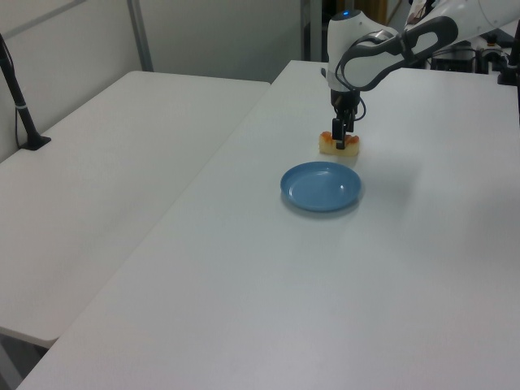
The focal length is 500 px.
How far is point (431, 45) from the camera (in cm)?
98.1
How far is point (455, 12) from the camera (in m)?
0.948
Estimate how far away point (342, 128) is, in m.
1.272
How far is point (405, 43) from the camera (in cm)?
100.0
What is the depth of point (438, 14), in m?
0.961
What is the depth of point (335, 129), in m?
1.278
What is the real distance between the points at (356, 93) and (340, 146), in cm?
15.4
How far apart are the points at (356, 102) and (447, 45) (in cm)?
31.9
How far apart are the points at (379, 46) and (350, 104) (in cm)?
23.4
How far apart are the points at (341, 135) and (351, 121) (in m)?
0.115
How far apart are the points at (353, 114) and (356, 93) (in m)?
0.097
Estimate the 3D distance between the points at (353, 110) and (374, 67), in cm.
26.4
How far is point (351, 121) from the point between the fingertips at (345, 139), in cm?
5.3
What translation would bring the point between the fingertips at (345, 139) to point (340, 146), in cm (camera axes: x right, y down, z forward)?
-2.3, 2.4, -4.2
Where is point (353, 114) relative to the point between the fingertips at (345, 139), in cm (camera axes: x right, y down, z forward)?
1.4, -6.2, -3.4
